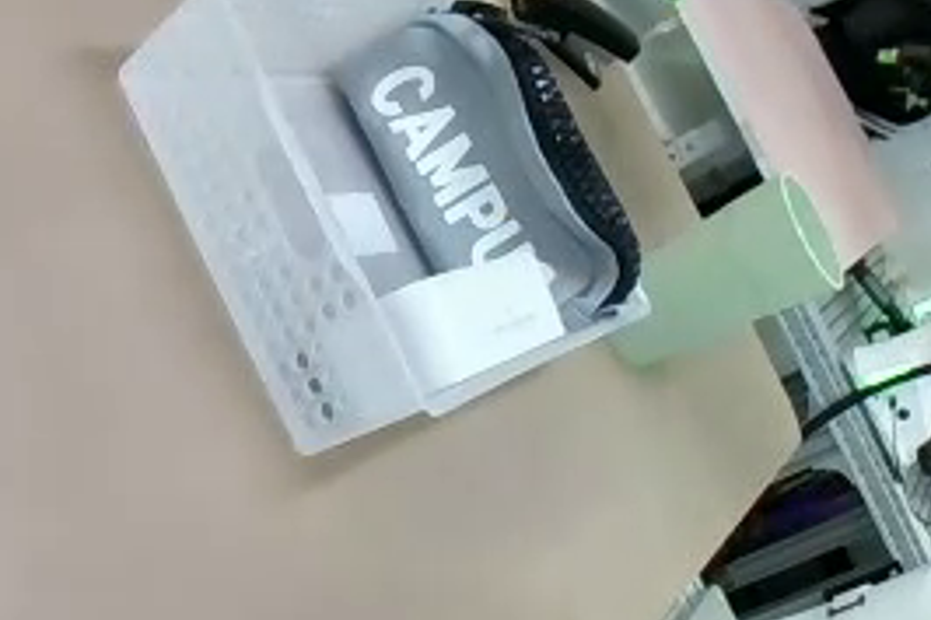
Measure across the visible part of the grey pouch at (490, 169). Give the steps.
Real size ≈ 18.8 cm
Endpoints: (417, 19), (568, 327)
Size in pixels = sqrt((568 - 417)^2 + (327 - 19)^2) = 343 px
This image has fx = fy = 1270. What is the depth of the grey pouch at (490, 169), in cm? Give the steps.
Depth = focal length * real size / size in pixels = 1270 * 18.8 / 343 = 69.6 cm
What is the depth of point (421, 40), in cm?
66.2
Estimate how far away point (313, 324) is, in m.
0.515
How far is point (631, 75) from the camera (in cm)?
115.6
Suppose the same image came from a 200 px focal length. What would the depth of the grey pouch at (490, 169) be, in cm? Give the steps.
Depth = focal length * real size / size in pixels = 200 * 18.8 / 343 = 11.0 cm
